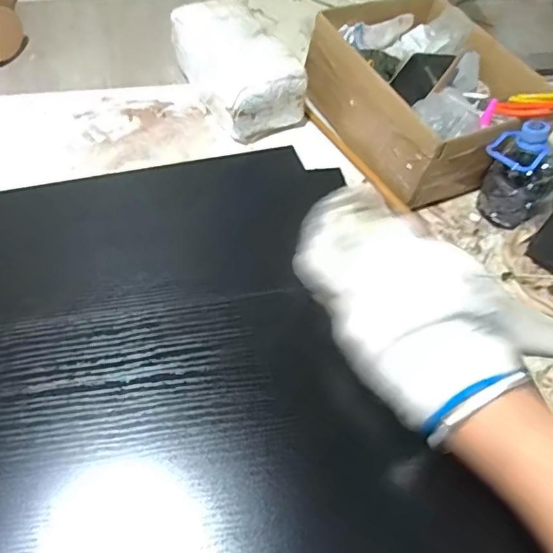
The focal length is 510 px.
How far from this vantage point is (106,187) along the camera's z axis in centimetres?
66.8

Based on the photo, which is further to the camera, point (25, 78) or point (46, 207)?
point (25, 78)

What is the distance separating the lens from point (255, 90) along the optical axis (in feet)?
2.323

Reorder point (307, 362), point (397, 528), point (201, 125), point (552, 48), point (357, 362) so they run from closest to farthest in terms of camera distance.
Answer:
point (357, 362) → point (397, 528) → point (307, 362) → point (201, 125) → point (552, 48)

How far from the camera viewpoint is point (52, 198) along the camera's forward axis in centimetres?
65.4

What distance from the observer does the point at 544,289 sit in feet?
2.224

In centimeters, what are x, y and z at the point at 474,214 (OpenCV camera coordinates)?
(28.8, -9.0, 75.9)

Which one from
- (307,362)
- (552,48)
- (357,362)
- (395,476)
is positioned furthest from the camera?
(552,48)

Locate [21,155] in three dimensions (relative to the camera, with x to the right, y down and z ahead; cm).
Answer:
(-38.4, -18.1, 75.3)

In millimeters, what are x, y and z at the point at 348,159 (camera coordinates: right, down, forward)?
(111, -183, 805)

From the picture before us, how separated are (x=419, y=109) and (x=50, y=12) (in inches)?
28.39

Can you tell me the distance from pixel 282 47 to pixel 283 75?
7.7cm

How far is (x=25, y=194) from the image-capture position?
2.111 ft

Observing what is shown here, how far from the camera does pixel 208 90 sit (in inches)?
30.29

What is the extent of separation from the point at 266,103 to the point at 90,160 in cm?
27.0

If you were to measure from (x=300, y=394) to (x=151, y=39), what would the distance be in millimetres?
671

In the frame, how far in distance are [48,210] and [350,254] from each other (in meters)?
0.469

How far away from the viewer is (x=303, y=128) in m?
0.825

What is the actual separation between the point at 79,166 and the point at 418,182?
477mm

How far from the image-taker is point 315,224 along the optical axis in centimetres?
37.4

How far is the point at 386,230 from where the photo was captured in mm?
360

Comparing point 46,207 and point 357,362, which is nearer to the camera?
point 357,362

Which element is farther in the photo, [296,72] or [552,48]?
[552,48]
